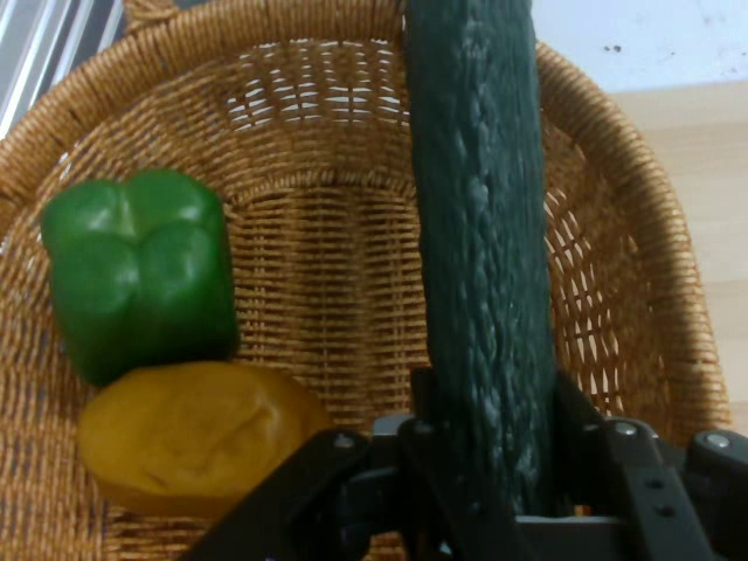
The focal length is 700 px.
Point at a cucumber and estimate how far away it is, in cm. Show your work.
Position in the image: (479, 234)
Opposite edges: (421, 258), (545, 251)
Apparent size = sqrt((545 - 421)^2 + (258 - 251)^2) = 124 px
Actual size: about 2.8 cm
Distance = focal length * actual size / apparent size = 700 * 2.8 / 124 = 15.8 cm
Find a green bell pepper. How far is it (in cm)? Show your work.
Position in the image: (140, 275)
Opposite edges: (123, 183), (158, 364)
Apparent size = sqrt((158 - 123)^2 + (364 - 183)^2) = 184 px
Actual size: about 6.5 cm
Distance = focal length * actual size / apparent size = 700 * 6.5 / 184 = 24.7 cm
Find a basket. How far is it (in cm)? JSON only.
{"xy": [317, 270], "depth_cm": 30.5}
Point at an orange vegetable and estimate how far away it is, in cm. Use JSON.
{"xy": [192, 440], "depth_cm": 23.2}
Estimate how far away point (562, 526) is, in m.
0.108
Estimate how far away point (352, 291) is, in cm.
30.1
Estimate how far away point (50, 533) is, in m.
0.266
